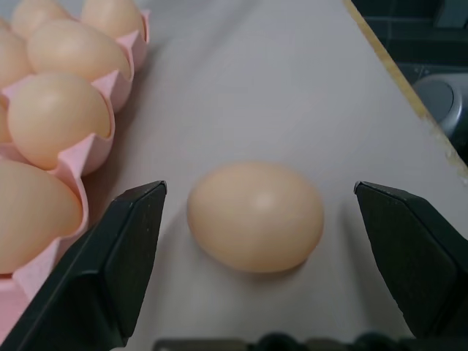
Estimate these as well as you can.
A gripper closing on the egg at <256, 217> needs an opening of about 4.3 centimeters.
